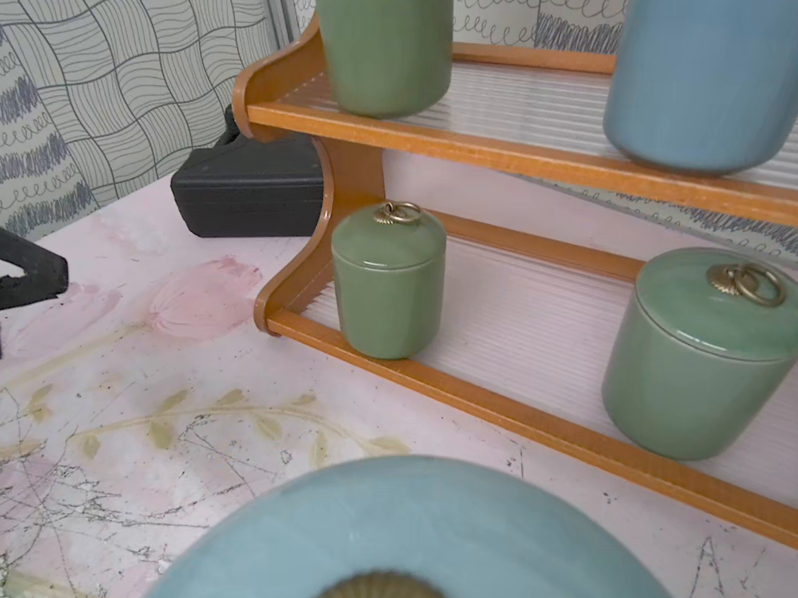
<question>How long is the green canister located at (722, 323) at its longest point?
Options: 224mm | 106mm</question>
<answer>106mm</answer>
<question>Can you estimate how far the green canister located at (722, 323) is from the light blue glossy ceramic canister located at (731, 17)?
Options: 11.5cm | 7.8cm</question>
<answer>11.5cm</answer>
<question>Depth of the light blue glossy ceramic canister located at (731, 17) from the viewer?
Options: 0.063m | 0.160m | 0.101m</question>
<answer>0.160m</answer>
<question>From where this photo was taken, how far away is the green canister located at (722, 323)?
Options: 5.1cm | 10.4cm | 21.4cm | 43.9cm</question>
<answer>21.4cm</answer>
